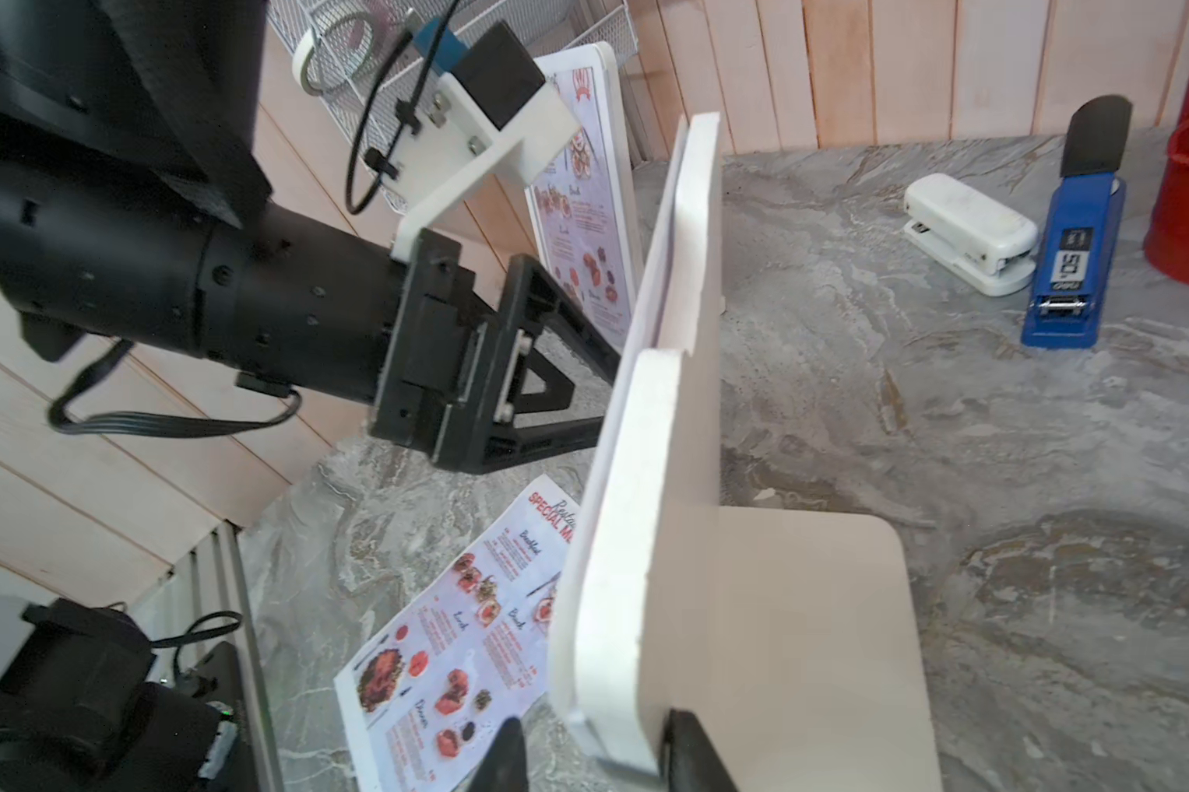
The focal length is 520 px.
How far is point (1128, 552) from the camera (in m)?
0.22
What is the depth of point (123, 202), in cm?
15.3
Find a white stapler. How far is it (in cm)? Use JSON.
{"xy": [962, 228], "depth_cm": 33.7}
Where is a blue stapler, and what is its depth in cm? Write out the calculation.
Position in the image: (1081, 228)
Edge pixels: (1056, 348), (1107, 96)
Span in pixels = √((1107 − 1056)² + (348 − 96)²) = 257 px
Real span ≈ 15.2 cm
Depth = focal length × real span / span in pixels = 520 × 15.2 / 257 = 30.8 cm
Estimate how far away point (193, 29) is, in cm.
13.1
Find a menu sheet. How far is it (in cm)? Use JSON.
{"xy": [448, 672], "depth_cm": 34.5}
